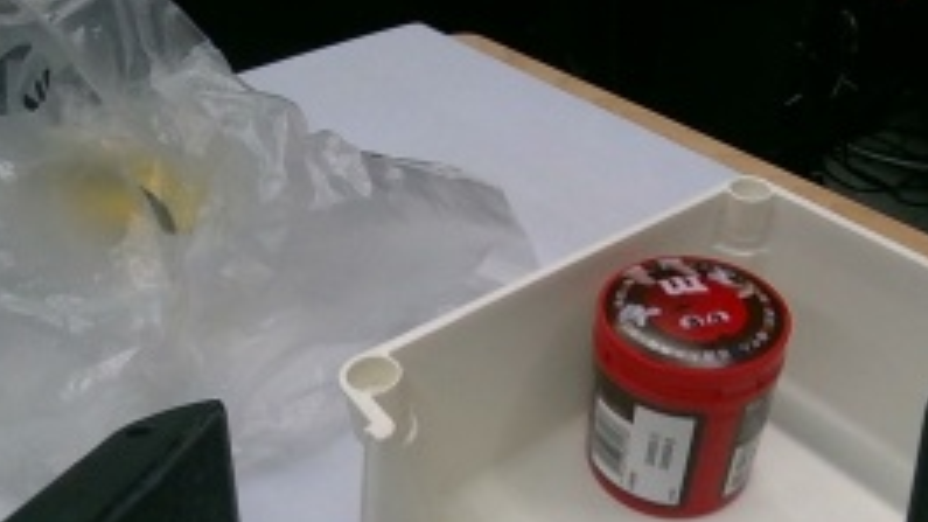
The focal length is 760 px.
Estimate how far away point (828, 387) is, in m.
0.32
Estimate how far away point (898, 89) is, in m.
1.88
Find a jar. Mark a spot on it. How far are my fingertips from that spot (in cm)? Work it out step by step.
Where the fingertips would meet: at (566, 418), depth ≈ 11.2 cm
Jar: at (684, 383), depth ≈ 24.2 cm
Forward = object depth − fingertip depth = 24.2 − 11.2 = 13.0 cm
Right of the fingertips ≈ 4.8 cm
Down from the fingertips ≈ -0.4 cm
Distance = √(forward² + right² + down²) = √(13.0² + 4.8² + (-0.4)²) = 13.9 cm
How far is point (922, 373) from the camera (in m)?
0.28
